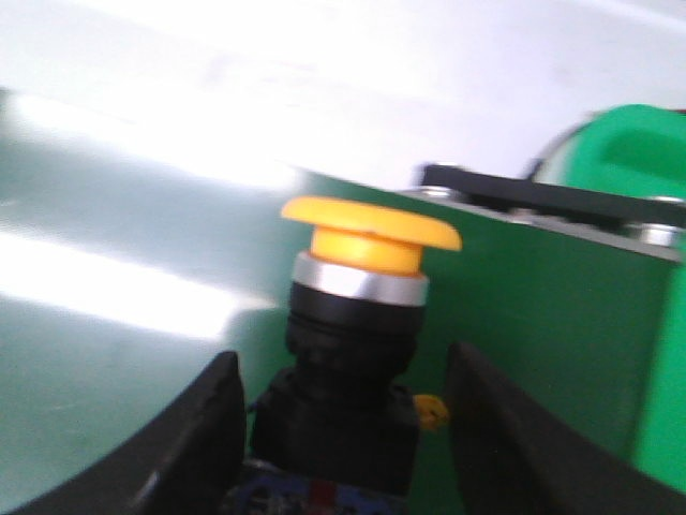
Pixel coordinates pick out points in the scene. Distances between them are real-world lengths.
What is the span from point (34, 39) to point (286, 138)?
0.451ft

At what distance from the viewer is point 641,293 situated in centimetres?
20.4

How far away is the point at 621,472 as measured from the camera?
68 mm

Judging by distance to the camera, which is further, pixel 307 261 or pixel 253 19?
pixel 253 19

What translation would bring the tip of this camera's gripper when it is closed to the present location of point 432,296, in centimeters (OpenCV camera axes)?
(3.1, -1.3, 7.4)

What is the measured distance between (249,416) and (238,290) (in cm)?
5.5

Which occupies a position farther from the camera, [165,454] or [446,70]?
[446,70]

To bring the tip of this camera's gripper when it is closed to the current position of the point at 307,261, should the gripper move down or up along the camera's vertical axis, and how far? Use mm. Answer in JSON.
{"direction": "up", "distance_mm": 29}

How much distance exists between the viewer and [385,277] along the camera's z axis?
0.10 meters

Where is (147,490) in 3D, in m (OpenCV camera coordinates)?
(-0.024, 0.031, 0.067)

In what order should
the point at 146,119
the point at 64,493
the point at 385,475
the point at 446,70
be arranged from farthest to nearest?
1. the point at 446,70
2. the point at 146,119
3. the point at 385,475
4. the point at 64,493

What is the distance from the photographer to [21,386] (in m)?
0.16

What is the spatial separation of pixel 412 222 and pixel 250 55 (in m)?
0.22

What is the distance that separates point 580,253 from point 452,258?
0.05 meters

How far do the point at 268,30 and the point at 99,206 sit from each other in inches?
6.71

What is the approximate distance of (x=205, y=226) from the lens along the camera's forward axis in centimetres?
16.8

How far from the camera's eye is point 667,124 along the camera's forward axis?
27.5cm

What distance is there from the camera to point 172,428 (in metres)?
0.08

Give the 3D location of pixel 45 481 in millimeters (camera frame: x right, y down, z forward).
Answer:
(-84, 68, 153)

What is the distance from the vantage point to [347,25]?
30.0 centimetres

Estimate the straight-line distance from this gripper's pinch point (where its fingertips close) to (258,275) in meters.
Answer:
0.06

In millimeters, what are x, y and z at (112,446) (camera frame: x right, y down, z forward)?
(-67, 59, 157)

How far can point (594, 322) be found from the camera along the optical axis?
199 millimetres

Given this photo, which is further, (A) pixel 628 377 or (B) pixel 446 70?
(B) pixel 446 70

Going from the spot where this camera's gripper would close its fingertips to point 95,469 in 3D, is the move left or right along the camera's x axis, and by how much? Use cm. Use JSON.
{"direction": "left", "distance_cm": 3.6}

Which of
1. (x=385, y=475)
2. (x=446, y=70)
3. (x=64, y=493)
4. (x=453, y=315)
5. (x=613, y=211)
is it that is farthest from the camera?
(x=446, y=70)

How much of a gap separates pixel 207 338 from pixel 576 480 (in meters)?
0.12
